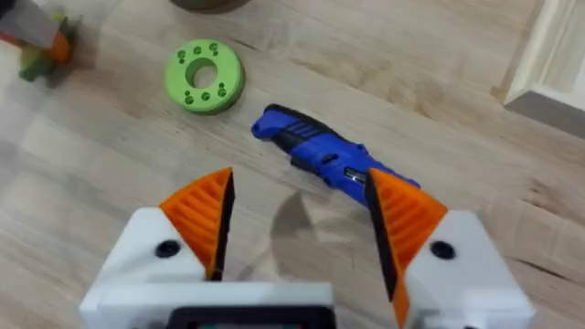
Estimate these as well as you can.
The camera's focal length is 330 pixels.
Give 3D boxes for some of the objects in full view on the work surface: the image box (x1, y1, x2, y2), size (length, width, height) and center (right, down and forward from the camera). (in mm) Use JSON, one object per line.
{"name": "green plastic ring", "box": [165, 39, 245, 115], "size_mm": [90, 87, 21], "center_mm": [-100, -99, 390]}

